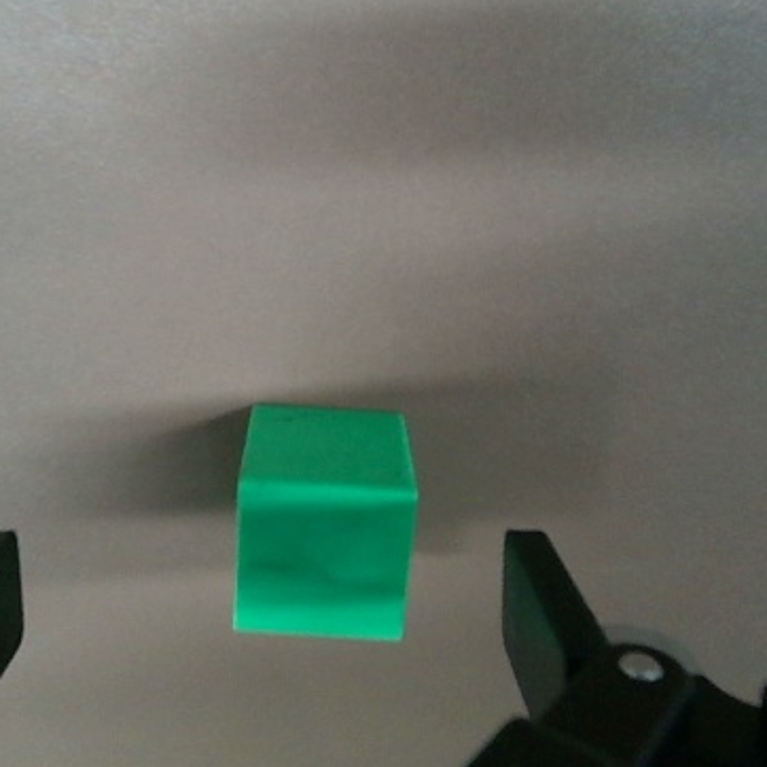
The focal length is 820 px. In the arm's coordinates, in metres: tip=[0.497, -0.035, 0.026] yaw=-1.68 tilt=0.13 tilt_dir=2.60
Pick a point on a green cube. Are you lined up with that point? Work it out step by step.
Green cube: pixel (325, 520)
Spot straight below the gripper: (264, 584)
Error right in the picture ≈ 0.012 m
Error up in the picture ≈ 0.015 m
Picture right, in the arm's axes = (cos(yaw), sin(yaw)) = (cos(-1.68), sin(-1.68)) = (-0.109, -0.994)
Picture up, in the arm's axes = (-sin(yaw), cos(yaw)) = (0.994, -0.109)
Move = error right * picture right + error up * picture up = 0.012 * (-0.109, -0.994) + 0.015 * (0.994, -0.109) = (0.014, -0.014) m
New position = tip + move = (0.497, -0.035) + (0.014, -0.014) = (0.511, -0.049) m
Distance to move = sqrt(0.014^2 + (-0.014)^2) = 0.01980 m
Lined up (within 0.02 m)? 0.01980 < 0.02, so yes
